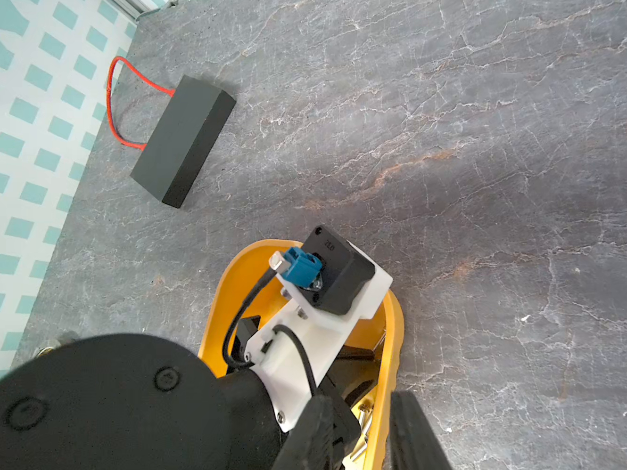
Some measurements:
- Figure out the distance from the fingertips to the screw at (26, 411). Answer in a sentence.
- From the end effector fingertips to the screw at (26, 411) it is 0.085 m.
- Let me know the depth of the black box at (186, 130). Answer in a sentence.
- As far as I can tell, the black box at (186, 130) is 0.427 m from the camera.
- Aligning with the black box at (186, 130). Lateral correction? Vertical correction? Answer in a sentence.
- To line the gripper up with the black box at (186, 130), it should move 0.238 m to the left and 0.022 m up.
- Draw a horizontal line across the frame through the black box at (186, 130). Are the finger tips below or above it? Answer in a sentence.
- In the frame, the finger tips are below the black box at (186, 130).
